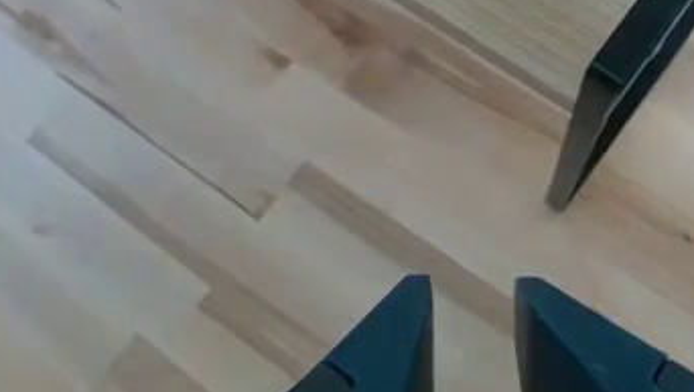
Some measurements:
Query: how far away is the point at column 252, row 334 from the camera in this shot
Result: roughly 36.8 cm
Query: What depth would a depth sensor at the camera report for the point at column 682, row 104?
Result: roughly 34.2 cm
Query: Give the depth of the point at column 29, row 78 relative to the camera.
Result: roughly 44.0 cm
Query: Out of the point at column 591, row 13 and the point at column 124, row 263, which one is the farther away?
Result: the point at column 124, row 263
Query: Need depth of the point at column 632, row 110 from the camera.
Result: roughly 34.2 cm
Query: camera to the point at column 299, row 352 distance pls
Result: roughly 35.9 cm
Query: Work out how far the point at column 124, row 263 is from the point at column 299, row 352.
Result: roughly 11.6 cm
